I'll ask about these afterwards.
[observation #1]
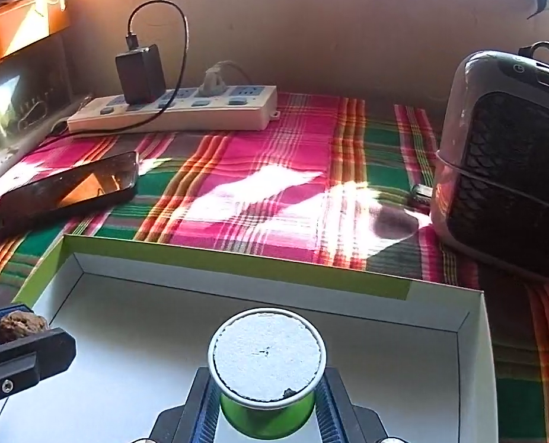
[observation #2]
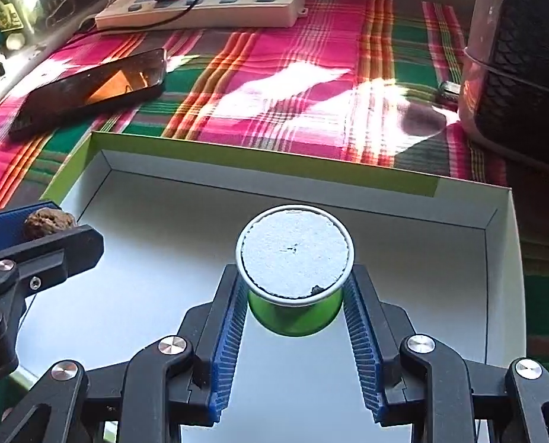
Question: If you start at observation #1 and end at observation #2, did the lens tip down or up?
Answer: Down

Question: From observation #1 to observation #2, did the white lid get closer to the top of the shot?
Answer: Yes

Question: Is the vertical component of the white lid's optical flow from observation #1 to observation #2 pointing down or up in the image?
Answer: Up

